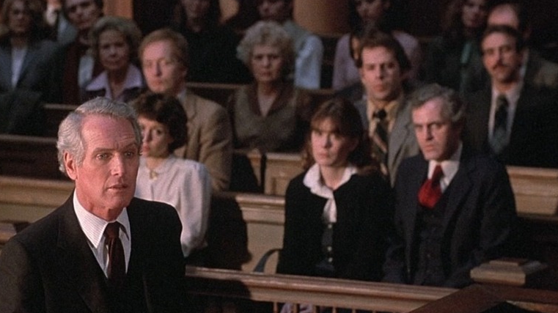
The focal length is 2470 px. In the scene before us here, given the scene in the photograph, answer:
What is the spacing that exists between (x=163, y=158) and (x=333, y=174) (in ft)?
2.57

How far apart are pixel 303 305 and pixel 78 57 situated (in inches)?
285

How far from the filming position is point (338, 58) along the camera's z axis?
51.0ft

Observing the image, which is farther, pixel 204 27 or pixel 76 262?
pixel 204 27

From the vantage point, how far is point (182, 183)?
10.5 m

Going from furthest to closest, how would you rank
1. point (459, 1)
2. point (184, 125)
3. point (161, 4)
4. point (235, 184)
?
point (161, 4), point (459, 1), point (235, 184), point (184, 125)

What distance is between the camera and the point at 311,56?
16.1m

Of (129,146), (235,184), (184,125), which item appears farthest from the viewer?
(235,184)

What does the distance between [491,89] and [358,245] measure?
8.43 ft

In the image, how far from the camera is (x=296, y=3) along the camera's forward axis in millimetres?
20484

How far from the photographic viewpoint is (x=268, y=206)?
1085 cm

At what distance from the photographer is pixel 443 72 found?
48.9ft

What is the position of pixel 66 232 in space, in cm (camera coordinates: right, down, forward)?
(-54, 19, 628)

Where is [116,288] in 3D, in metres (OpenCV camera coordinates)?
(-0.42, 0.34, 6.38)

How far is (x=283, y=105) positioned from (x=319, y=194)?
9.60 feet

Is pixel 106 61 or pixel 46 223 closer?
pixel 46 223

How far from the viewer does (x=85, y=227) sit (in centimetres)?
631

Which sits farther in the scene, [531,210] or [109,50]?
[109,50]

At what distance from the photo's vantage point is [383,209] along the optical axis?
10149 mm

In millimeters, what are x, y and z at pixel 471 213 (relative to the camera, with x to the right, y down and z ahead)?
(760, 226, 9798)

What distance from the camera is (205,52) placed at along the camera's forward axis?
16468 mm

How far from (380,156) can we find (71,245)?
5.43 m

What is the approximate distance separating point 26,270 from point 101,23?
7.79m
